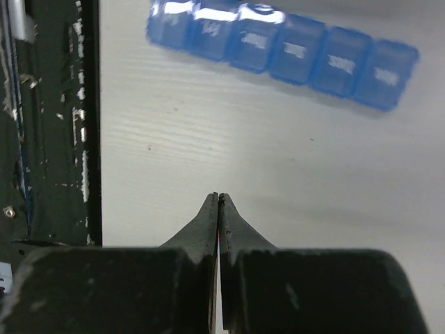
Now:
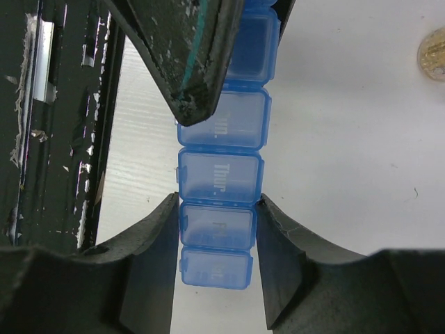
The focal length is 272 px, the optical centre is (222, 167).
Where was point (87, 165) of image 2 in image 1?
[81, 111]
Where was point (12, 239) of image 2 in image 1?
[23, 192]
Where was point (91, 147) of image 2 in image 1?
[81, 89]
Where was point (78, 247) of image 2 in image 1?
[85, 201]
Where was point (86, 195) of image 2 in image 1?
[84, 145]
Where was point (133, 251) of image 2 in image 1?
on the gripper
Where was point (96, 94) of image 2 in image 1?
[76, 25]
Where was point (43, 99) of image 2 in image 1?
[24, 37]
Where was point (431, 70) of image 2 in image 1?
out of view
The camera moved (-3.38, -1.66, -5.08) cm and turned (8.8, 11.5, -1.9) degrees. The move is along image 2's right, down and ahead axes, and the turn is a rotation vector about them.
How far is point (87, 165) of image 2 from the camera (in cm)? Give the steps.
In image 1: (81, 111)
Lens distortion: small
Without the rotation = (81, 111) rotated by (-8.8, -11.5, 1.9) degrees = (9, 143)
Parallax in x = 9 - 87 = -78 px
Pixels from centre = 9 - 222 = -213 px
Depth = (focal length × move right - pixels from centre × move ahead) / parallax = (272 × (-3.38) - (-213) × (-5.08)) / (-78) = (-919.36 - 1082.04) / (-78) = -2001.4 / (-78) = 25.7 cm
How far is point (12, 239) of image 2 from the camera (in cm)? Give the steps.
In image 1: (23, 192)
Lens distortion: small
Without the rotation = (23, 192) rotated by (-8.8, -11.5, 1.9) degrees = (-86, 236)
Parallax in x = -86 - 12 = -98 px
Pixels from centre = -86 - 222 = -308 px
Depth = (focal length × move right - pixels from centre × move ahead) / parallax = (272 × (-3.38) - (-308) × (-5.08)) / (-98) = (-919.36 - 1564.64) / (-98) = -2484 / (-98) = 25.3 cm
